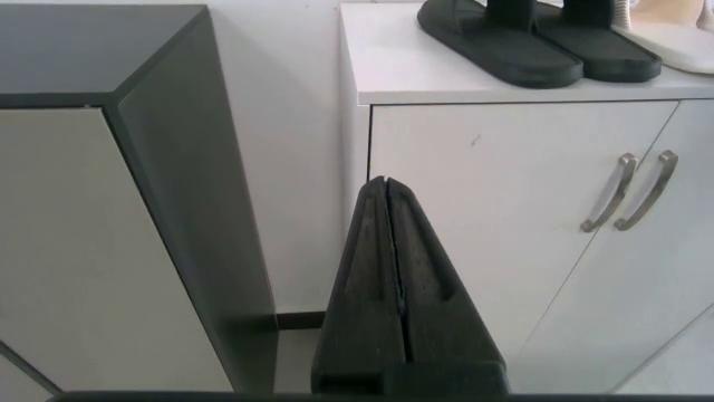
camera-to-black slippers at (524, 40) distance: 36.6 cm
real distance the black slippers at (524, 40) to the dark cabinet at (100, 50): 41.2 cm
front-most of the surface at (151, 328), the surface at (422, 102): the surface at (422, 102)
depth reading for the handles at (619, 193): 37.1 cm
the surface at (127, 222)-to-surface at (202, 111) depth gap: 11.6 cm
